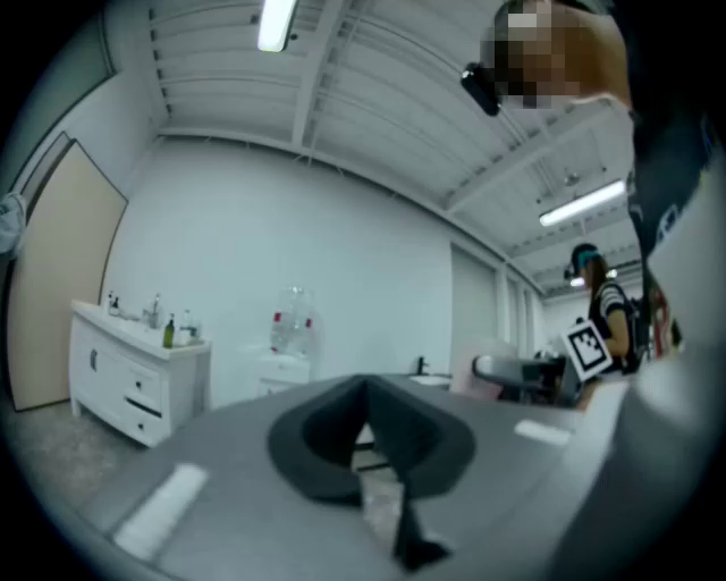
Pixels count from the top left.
What depth would a depth sensor at the camera report for the spot at pixel (437, 314)?
6 ft
Which one is farther, camera-wise: the spot at pixel (363, 322) or the spot at pixel (245, 293)?
The spot at pixel (363, 322)
Tell which is farther away: the spot at pixel (506, 322) or the spot at pixel (301, 168).
The spot at pixel (506, 322)
